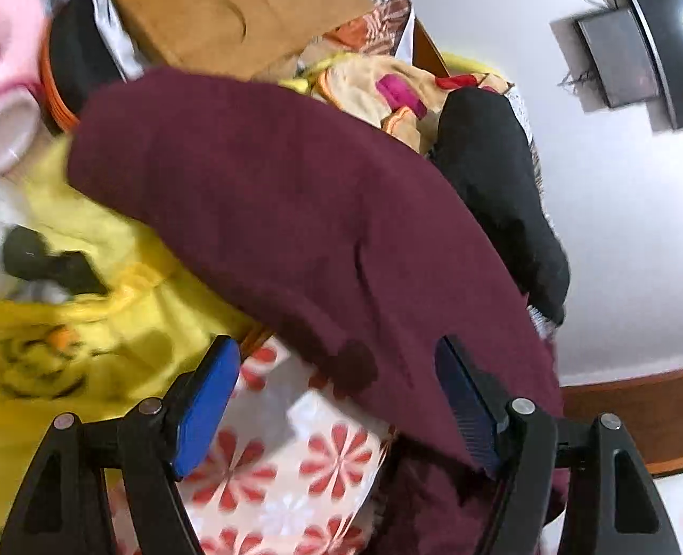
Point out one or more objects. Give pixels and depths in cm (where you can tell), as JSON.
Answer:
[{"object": "yellow cloth", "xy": [45, 354]}, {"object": "floral sheet", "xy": [294, 488], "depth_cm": 11.6}]

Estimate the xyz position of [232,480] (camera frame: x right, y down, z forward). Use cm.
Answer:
(-4.1, 7.7, 10.2)

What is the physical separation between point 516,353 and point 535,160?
0.599 meters

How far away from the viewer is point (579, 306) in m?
1.588

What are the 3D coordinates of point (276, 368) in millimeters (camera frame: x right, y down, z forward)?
(-26, 37, 126)

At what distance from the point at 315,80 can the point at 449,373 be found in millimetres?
294

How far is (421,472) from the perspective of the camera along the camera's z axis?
160 millimetres

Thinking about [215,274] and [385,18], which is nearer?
[215,274]

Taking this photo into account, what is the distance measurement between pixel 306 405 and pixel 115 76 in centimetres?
27.9

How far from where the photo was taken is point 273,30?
10.66 inches

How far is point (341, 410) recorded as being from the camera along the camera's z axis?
13.7 cm

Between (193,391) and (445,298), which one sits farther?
(445,298)

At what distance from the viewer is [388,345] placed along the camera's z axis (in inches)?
5.65

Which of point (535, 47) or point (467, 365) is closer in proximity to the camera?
point (467, 365)

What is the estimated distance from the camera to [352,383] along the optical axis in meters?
0.137

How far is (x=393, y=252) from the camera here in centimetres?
15.7

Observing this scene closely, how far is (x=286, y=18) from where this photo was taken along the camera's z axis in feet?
0.930

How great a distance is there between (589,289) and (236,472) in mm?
2011
